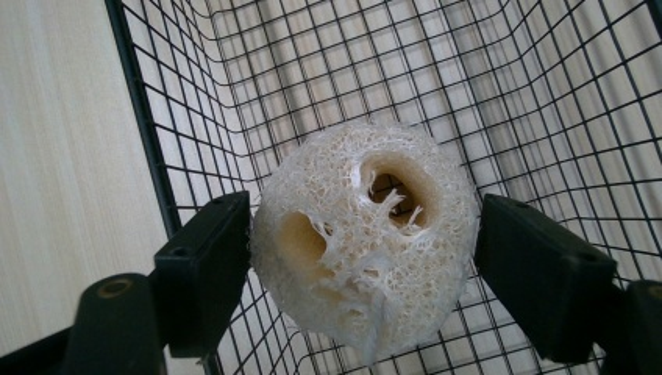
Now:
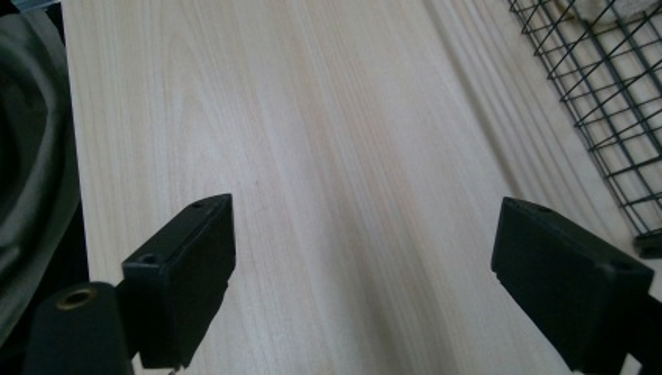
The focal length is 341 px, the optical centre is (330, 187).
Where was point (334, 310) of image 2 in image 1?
out of view
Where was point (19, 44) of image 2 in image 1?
out of view
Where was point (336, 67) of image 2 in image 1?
hidden
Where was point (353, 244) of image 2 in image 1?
out of view
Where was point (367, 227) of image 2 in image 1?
out of view
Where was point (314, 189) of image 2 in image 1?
out of view
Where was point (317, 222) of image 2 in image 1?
out of view
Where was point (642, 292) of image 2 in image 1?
on the gripper
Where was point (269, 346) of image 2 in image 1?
out of view
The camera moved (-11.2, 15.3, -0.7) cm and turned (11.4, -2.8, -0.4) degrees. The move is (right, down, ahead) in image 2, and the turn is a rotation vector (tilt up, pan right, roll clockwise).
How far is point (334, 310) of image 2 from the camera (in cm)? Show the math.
Match in image 1: out of view, so can't triangulate
Depth ≈ 15.0 cm
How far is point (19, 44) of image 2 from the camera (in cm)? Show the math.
Match in image 1: out of view, so can't triangulate
Depth ≈ 29.3 cm
